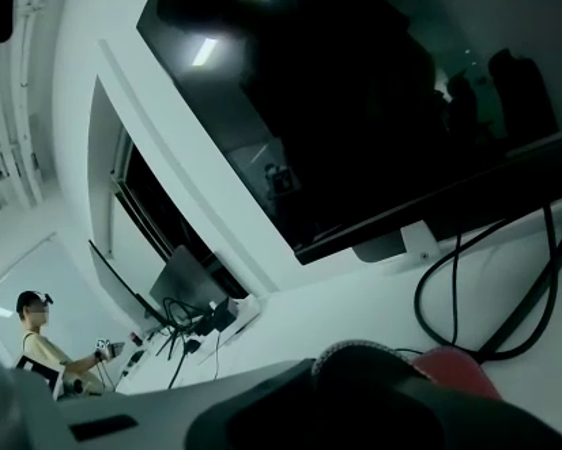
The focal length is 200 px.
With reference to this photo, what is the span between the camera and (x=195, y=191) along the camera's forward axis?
1.954 ft

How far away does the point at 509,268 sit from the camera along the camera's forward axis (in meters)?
0.12

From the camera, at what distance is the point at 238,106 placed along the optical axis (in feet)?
0.58

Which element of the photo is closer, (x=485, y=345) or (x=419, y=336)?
(x=485, y=345)

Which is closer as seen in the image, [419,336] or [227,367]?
[419,336]

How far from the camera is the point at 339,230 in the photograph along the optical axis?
0.577 feet

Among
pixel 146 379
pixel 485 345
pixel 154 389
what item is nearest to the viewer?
pixel 485 345

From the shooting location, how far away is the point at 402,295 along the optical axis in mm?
210

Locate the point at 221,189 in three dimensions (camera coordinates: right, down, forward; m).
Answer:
(-0.156, -0.093, 0.548)

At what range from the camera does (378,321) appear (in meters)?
0.20

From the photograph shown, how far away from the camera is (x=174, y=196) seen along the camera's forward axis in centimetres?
63.2

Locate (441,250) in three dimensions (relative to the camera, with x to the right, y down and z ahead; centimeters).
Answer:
(20.8, 2.7, 21.7)

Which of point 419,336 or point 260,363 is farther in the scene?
point 260,363

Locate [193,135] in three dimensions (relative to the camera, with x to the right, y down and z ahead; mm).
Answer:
(-222, -227, 510)

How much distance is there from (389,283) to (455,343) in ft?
0.45

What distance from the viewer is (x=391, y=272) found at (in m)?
0.27

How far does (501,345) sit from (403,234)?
179mm

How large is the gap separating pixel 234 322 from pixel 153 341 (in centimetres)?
133.1

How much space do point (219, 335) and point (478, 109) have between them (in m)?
0.56

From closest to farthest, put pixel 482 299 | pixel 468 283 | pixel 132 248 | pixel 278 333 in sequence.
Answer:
pixel 482 299 < pixel 468 283 < pixel 278 333 < pixel 132 248

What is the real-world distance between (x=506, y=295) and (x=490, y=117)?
15.1 centimetres

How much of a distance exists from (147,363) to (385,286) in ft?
3.89

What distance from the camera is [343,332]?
227 mm
